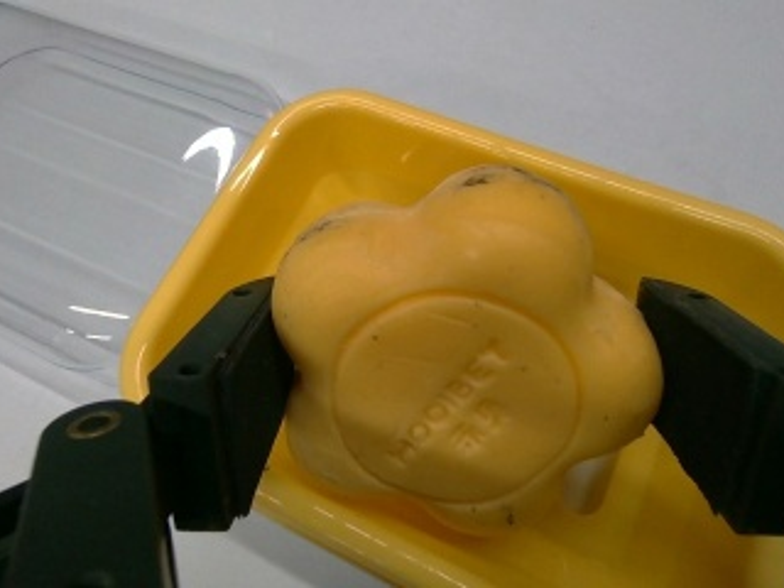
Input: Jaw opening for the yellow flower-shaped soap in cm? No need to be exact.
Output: 6
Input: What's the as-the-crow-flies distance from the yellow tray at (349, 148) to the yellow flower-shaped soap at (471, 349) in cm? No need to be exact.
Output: 8
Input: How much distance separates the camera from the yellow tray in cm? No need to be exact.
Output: 14
